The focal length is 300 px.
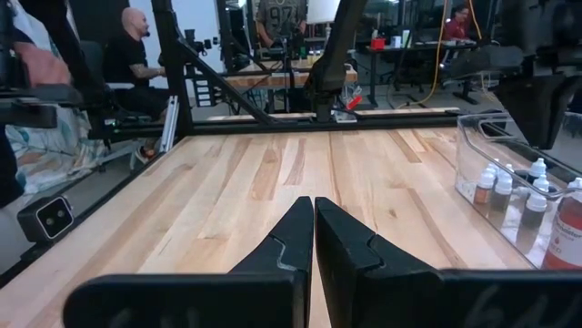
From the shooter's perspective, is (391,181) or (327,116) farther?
(327,116)

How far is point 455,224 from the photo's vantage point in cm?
37.7

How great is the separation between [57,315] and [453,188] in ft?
1.693

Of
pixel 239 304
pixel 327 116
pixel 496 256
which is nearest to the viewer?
pixel 239 304

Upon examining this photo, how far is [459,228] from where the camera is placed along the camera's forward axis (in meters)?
0.371

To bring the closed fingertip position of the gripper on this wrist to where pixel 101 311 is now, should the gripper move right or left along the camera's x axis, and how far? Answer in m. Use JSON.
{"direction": "left", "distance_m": 0.033}

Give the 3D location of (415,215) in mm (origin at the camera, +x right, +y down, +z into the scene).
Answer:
(168, 68, 402)

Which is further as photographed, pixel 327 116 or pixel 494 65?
pixel 327 116

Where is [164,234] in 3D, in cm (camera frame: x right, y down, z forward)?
(-16.7, 9.3, 39.7)

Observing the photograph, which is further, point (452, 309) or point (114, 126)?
point (114, 126)

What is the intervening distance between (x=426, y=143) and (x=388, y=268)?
0.636m

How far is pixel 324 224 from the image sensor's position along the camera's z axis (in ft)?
0.290

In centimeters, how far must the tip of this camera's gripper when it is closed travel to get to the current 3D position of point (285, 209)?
33.1

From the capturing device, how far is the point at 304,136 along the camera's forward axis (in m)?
0.733

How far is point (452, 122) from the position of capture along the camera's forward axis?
72.7 cm

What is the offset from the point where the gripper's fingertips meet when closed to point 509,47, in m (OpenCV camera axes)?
(0.185, -0.122, 0.155)

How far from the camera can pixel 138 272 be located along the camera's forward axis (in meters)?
0.333

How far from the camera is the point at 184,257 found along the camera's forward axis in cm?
35.4

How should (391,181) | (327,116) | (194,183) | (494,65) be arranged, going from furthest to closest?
(327,116) > (194,183) > (391,181) > (494,65)

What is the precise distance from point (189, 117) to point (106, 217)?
38.2cm

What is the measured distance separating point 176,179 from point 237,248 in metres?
0.246

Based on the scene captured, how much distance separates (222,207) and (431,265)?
28.9 cm

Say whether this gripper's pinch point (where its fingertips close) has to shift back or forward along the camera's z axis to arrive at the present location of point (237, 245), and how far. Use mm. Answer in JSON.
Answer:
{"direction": "forward", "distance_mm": 259}

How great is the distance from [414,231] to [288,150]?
1.106 ft

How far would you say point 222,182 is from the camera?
52.9cm

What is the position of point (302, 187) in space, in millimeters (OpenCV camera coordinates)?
(20, 37, 492)

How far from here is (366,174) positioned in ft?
1.707
